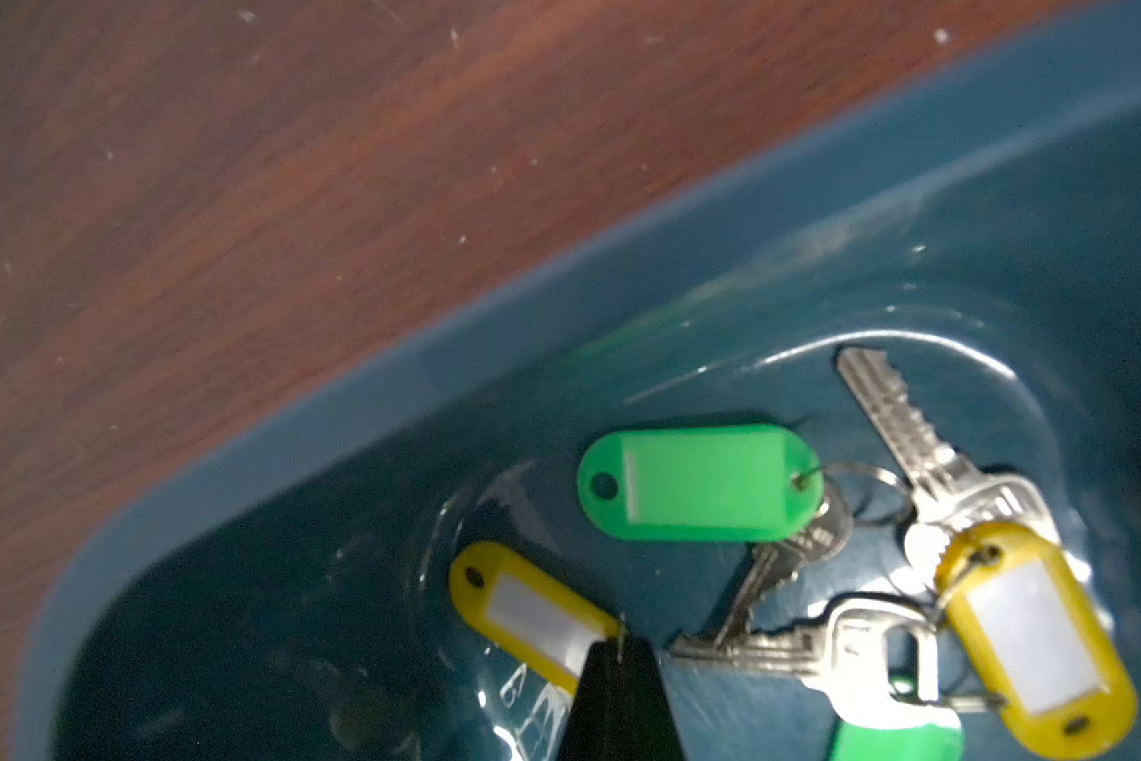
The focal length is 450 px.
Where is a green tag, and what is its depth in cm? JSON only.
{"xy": [697, 481], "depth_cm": 8.7}
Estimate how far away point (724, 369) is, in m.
0.08
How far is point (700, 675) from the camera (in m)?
0.10
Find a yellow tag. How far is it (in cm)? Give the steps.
Location: (533, 614)
Opposite edges: (502, 648), (551, 576)
Size in the image = sqrt((551 - 502)^2 + (648 - 576)^2) = 87 px
Actual size: about 1.8 cm
Depth = focal length * actual size / size in the image = 450 * 1.8 / 87 = 9.3 cm
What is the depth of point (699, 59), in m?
0.08
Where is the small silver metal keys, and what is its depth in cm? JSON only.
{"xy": [913, 439], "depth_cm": 8.0}
